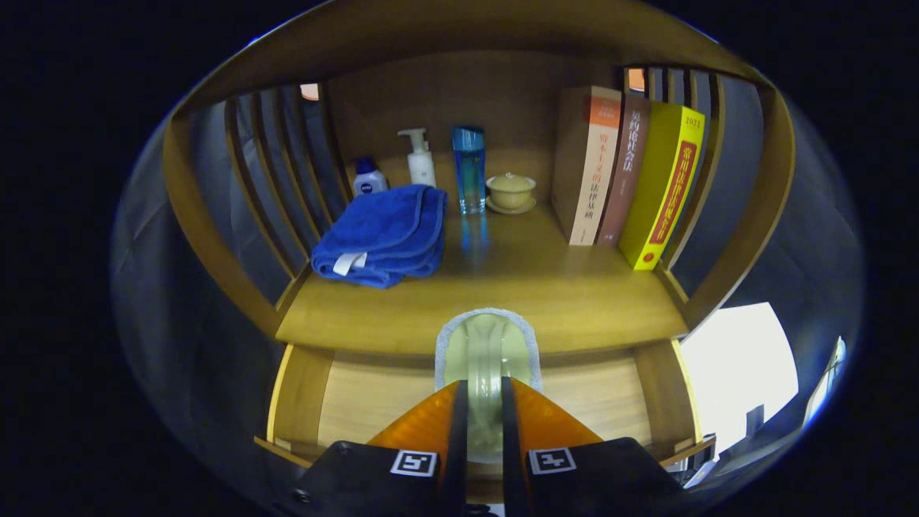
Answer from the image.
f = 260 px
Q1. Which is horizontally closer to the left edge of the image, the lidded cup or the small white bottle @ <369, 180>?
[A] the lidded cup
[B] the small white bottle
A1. [B]

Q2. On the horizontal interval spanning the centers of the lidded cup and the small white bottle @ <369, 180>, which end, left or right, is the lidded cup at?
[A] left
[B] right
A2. [B]

